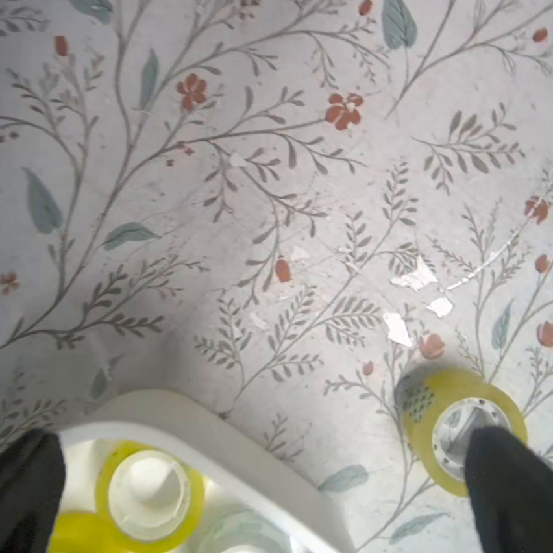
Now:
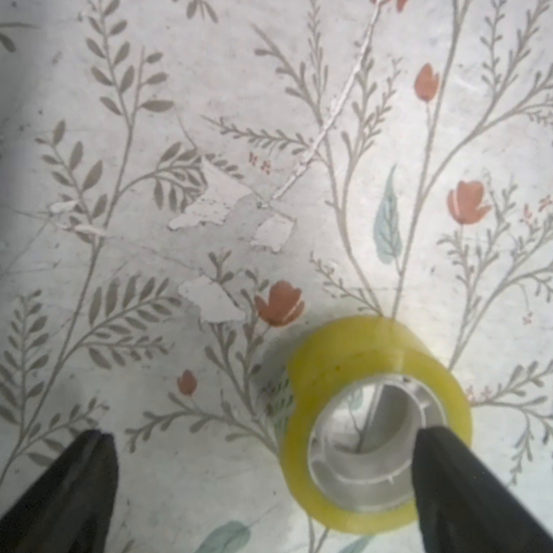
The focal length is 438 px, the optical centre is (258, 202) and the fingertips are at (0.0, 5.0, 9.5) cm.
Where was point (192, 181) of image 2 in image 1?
[410, 263]
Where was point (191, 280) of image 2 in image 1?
[390, 313]
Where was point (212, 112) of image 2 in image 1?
[432, 235]
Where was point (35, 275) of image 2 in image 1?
[317, 277]
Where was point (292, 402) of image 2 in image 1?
[431, 397]
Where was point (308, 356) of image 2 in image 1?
[440, 379]
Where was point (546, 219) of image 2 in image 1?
out of view
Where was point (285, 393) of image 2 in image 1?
[424, 394]
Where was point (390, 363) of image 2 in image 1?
[491, 396]
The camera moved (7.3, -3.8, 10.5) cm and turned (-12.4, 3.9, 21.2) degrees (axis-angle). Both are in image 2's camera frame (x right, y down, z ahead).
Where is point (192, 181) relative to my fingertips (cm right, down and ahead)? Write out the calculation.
Same point in image 1: (410, 263)
Lens distortion: small
With the camera's turn undone = (410, 263) rotated by (12.4, -3.9, -21.2) degrees = (373, 117)
Disparity in x = 373 - 192 = 181 px
Pixels from centre = 373 - 258 = 115 px
Depth = (focal length × move right - pixels from centre × move ahead) / disparity = (438 × 7.3 - 115 × 10.5) / 181 = (3197.4 - 1207.5) / 181 = 1989.9 / 181 = 11.0 cm
Right of the camera = (x - centre x) × depth / focal length = (192 - 258) × 11.0 / 438 = -1.7 cm
Down from the camera = (y - centre y) × depth / focal length = (181 - 202) × 11.0 / 438 = -0.5 cm
Offset = (right, down, depth) - fingertips = (-1.7, -0.5, 11.0) - (0.0, 5.0, 9.5) = (-1.7, -5.5, 1.5) cm
Would closing now pinch that exact spot? no
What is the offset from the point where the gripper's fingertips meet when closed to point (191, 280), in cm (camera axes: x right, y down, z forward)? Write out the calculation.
Same point in image 1: (390, 313)
Lens distortion: small
With the camera's turn undone = (390, 313) rotated by (12.4, -3.9, -21.2) degrees = (369, 170)
Disparity in x = 369 - 191 = 178 px
Pixels from centre = 369 - 258 = 111 px
Depth = (focal length × move right - pixels from centre × move ahead) / disparity = (438 × 7.3 - 111 × 10.5) / 178 = (3197.4 - 1165.5) / 178 = 2031.9 / 178 = 11.4 cm
Right of the camera = (x - centre x) × depth / focal length = (191 - 258) × 11.4 / 438 = -1.7 cm
Down from the camera = (y - centre y) × depth / focal length = (280 - 202) × 11.4 / 438 = 2.0 cm
Offset = (right, down, depth) - fingertips = (-1.7, 2.0, 11.4) - (0.0, 5.0, 9.5) = (-1.7, -3.0, 1.9) cm
Would closing now pinch that exact spot? no
